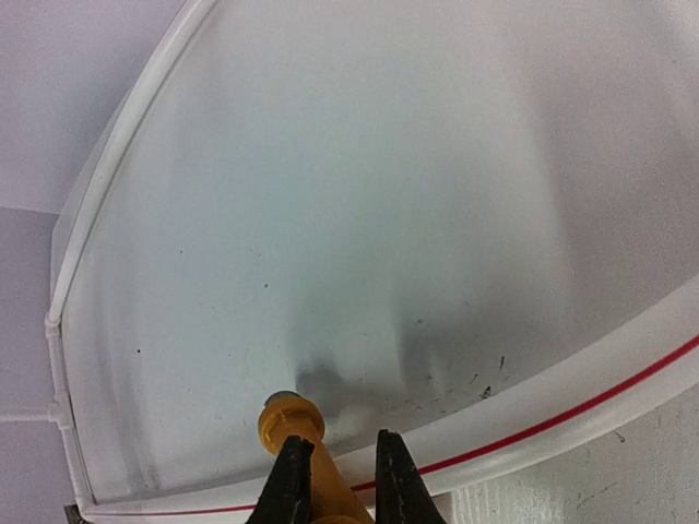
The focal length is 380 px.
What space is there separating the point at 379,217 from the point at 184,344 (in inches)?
7.06

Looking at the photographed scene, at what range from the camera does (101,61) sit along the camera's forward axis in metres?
0.407

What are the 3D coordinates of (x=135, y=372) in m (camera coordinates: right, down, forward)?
(-0.197, 0.106, 0.315)

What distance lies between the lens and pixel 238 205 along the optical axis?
222mm

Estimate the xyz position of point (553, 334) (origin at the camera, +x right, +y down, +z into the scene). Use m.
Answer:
(0.070, 0.024, 0.110)

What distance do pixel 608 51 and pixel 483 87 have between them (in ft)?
0.176

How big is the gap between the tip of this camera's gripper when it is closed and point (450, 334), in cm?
6.0

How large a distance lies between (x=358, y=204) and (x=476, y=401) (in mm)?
96

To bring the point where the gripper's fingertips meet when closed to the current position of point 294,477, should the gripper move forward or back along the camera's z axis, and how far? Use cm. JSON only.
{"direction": "back", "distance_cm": 2.3}

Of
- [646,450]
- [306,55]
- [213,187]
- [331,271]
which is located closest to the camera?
[646,450]

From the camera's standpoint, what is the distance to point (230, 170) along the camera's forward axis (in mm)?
232

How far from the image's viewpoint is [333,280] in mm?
170

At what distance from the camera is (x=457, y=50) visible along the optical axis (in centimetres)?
13.9

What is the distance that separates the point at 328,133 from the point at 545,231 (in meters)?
0.114

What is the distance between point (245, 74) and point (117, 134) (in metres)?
0.246

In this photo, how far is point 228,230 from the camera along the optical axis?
226 mm

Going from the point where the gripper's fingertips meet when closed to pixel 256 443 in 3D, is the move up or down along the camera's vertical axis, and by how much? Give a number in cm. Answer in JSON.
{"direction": "down", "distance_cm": 5.3}

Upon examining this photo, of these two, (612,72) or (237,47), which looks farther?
(237,47)

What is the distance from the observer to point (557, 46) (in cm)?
11.1

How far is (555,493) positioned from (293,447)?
3.77 inches

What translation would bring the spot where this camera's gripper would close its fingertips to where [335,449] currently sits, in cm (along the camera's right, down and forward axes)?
(-0.5, 3.6, 6.7)

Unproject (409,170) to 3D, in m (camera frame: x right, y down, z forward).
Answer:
(0.028, -0.038, 0.150)

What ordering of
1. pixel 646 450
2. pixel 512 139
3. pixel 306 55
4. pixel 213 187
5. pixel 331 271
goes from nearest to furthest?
pixel 646 450 → pixel 512 139 → pixel 331 271 → pixel 306 55 → pixel 213 187

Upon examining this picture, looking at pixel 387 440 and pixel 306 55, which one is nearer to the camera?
pixel 387 440

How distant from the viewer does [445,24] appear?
142 mm

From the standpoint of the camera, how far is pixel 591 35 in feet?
0.336

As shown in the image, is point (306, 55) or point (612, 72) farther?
point (306, 55)
